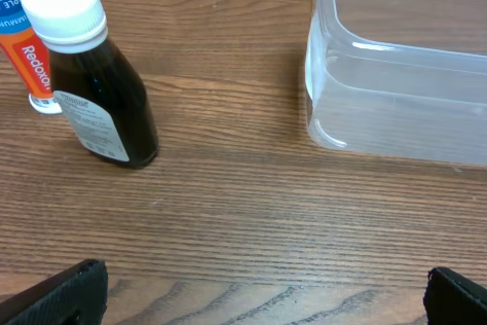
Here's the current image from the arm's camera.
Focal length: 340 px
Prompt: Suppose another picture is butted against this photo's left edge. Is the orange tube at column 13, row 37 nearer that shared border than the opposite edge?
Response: yes

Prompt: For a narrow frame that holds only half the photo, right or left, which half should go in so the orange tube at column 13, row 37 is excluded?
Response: right

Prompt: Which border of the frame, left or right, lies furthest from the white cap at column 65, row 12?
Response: right

